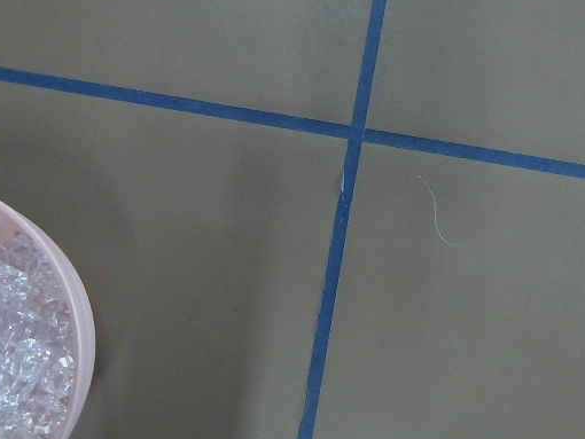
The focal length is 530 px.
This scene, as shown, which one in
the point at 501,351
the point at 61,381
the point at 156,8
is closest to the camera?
the point at 61,381

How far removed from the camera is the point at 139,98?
1.276 feet

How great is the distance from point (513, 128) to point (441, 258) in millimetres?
109

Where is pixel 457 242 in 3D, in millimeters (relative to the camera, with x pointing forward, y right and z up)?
(376, 117, -16)

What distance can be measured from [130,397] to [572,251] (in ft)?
1.075

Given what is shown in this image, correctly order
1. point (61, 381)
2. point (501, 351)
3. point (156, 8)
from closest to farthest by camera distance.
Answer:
1. point (61, 381)
2. point (501, 351)
3. point (156, 8)

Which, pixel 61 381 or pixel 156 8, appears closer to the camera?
pixel 61 381

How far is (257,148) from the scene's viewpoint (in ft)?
1.262

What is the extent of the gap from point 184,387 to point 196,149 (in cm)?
16.8

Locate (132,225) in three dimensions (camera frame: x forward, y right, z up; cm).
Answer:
(38.2, -11.4, -0.4)

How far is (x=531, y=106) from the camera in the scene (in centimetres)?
38.3

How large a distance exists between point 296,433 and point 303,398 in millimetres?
24

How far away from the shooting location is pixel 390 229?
0.378 m

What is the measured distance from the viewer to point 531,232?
0.376 m

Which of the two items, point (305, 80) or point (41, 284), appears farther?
point (305, 80)

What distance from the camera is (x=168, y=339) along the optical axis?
1.230 feet

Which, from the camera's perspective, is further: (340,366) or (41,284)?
(340,366)

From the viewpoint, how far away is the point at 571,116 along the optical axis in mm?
381

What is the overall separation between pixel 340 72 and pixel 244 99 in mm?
73

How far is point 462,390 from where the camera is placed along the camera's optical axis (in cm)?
36.8

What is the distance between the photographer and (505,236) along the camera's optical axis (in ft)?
1.233

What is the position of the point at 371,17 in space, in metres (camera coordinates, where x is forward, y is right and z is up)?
(0.391, 0.058, 0.150)

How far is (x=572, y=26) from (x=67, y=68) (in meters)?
0.376
